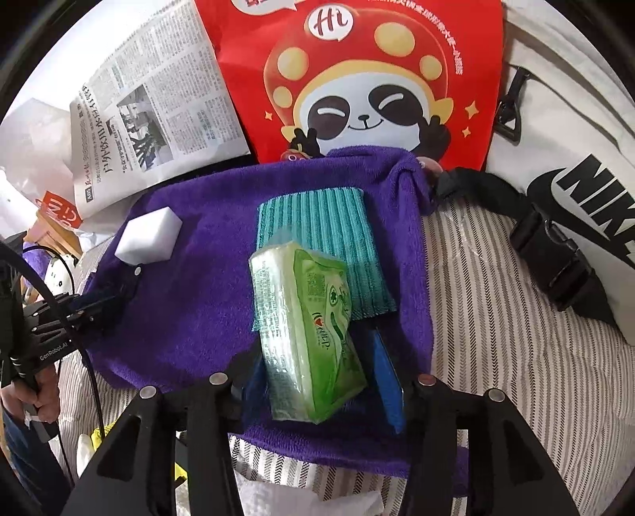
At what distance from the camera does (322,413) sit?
8.6 cm

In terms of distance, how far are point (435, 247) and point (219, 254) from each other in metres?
0.184

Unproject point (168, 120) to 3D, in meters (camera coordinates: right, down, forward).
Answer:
(-0.165, -0.159, 0.185)

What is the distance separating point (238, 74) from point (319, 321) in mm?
208

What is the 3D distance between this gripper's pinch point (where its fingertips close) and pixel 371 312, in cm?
3.3

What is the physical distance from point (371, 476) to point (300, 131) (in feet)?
0.854

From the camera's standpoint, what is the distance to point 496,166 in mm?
162

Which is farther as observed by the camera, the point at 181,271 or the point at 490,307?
the point at 181,271

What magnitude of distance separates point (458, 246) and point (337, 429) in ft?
0.513

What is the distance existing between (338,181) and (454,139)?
11.1 centimetres

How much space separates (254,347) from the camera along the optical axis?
99mm

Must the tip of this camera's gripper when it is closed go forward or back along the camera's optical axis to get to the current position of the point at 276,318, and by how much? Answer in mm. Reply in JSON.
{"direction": "back", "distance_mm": 35}

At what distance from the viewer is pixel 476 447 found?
49 mm

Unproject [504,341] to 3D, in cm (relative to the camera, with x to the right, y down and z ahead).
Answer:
(12.2, 4.9, 12.5)

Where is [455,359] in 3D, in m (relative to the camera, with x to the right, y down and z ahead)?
(0.084, 0.057, 0.129)

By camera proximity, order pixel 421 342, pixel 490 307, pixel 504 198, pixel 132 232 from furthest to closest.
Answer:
pixel 132 232 → pixel 504 198 → pixel 490 307 → pixel 421 342

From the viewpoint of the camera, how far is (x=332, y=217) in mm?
179

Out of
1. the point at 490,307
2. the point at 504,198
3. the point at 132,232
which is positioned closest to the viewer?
the point at 490,307

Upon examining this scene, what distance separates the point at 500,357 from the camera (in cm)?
12.1

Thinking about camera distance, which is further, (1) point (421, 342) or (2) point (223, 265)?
(2) point (223, 265)

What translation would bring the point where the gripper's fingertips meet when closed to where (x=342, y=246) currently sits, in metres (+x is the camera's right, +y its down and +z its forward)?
(0.012, -0.052, 0.034)

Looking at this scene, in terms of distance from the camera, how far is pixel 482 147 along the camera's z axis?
16.1cm

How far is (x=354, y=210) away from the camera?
18.0 cm

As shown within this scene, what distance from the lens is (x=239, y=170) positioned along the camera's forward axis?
0.722 ft

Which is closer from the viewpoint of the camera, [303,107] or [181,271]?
[303,107]

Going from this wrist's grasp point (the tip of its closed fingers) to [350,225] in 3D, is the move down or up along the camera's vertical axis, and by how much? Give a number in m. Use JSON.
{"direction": "up", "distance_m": 0.068}

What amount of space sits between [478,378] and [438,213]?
13.8 cm
